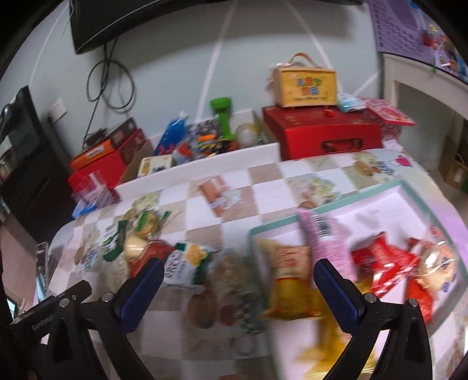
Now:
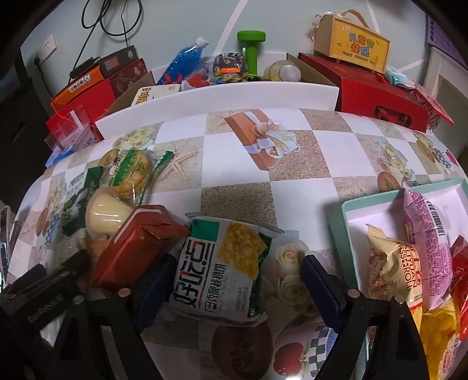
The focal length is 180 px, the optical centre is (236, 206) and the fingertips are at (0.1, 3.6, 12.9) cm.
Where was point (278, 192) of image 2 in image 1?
[224, 228]
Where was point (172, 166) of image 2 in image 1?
[169, 219]
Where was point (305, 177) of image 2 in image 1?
[241, 217]
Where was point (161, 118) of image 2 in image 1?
[160, 186]
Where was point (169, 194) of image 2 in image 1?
[169, 235]
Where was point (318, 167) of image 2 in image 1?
[251, 210]
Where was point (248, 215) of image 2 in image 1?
[208, 242]
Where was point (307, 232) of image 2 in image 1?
[240, 248]
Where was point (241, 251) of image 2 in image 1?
[194, 255]
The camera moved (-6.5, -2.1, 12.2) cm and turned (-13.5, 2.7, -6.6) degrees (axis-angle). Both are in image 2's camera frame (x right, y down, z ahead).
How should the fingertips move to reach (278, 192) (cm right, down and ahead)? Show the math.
In image 1: (224, 228)
Lens distortion: small
Without the rotation = (224, 228) rotated by (13.5, -2.7, 6.6) degrees = (215, 183)
Shift in x = 215 − 278 = -63 px
Pixels from centre = 215 − 236 = -21 px
Depth = (focal length × move right − pixels from centre × move ahead) / shift = (180 × (-6.5) − (-21) × 12.2) / (-63) = (-1170 − (-256.2)) / (-63) = -913.8 / (-63) = 14.5 cm
Right of the camera = (x − centre x) × depth / focal length = (278 − 236) × 14.5 / 180 = 3.4 cm
Down from the camera = (y − centre y) × depth / focal length = (192 − 206) × 14.5 / 180 = -1.1 cm
From the fingertips = (right, down, depth) − fingertips = (3.4, -1.1, 14.5) − (0.1, 3.6, 12.9) = (3.3, -4.7, 1.6) cm
Between the fingers? no
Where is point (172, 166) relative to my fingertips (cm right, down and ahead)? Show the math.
In image 1: (169, 219)
Lens distortion: small
Without the rotation = (169, 219) rotated by (13.5, -2.7, 6.6) degrees = (159, 168)
Shift in x = 159 − 172 = -13 px
Pixels from centre = 159 − 236 = -77 px
Depth = (focal length × move right − pixels from centre × move ahead) / shift = (180 × (-6.5) − (-77) × 12.2) / (-13) = (-1170 − (-939.4)) / (-13) = -230.6 / (-13) = 17.7 cm
Right of the camera ≈ -6.8 cm
Down from the camera ≈ -4.2 cm
From the fingertips = (right, down, depth) − fingertips = (-6.8, -4.2, 17.7) − (0.1, 3.6, 12.9) = (-6.9, -7.8, 4.8) cm
Between the fingers? no
